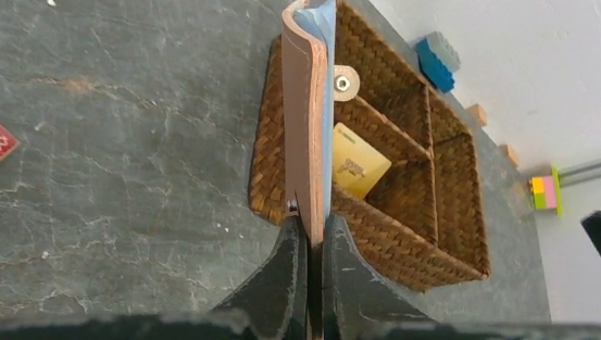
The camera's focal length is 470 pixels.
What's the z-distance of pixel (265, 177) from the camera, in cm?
35.7 centimetres
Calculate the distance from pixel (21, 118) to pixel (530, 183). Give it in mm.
922 millimetres
